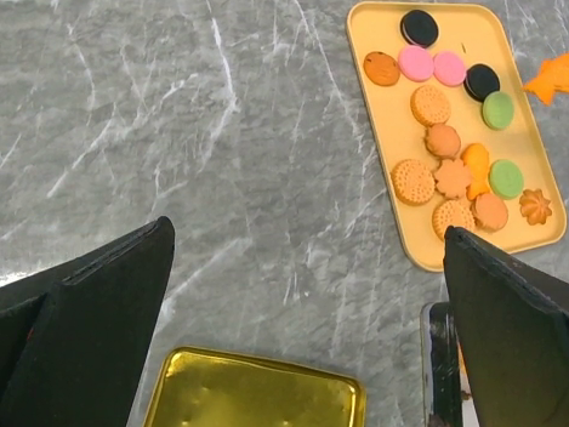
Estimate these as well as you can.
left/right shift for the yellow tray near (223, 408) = Left: 76 mm.
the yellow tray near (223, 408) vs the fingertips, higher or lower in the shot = Lower.
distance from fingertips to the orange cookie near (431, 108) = 405 mm.
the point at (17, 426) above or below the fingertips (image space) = Below.
